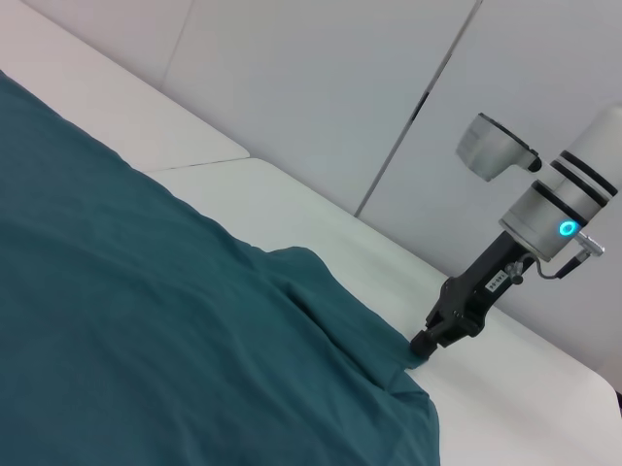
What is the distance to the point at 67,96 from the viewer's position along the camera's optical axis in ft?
2.413

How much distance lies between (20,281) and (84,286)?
41 mm

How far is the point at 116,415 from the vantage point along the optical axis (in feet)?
1.105

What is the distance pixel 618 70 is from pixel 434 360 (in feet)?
1.363

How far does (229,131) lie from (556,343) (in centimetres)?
55.7

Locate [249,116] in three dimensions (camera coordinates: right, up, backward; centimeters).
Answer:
(-8.4, 18.2, -89.7)

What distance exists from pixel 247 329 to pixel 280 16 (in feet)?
1.773

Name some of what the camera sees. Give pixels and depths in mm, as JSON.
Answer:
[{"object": "pale wall", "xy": [321, 86], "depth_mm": 844}, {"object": "shirt", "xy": [147, 339], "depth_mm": 405}]

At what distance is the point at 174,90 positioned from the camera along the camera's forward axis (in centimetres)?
93.9

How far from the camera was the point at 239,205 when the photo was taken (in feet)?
2.277

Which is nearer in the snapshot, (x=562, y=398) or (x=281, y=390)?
(x=281, y=390)

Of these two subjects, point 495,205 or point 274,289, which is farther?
point 495,205

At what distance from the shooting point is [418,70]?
2.585 feet

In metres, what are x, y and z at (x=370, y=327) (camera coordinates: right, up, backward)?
(0.063, -0.088, -0.566)

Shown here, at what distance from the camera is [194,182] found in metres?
0.693

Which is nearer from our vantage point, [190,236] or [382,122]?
[190,236]

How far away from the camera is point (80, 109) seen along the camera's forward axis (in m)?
0.720

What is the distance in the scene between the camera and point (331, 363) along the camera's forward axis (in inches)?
19.08
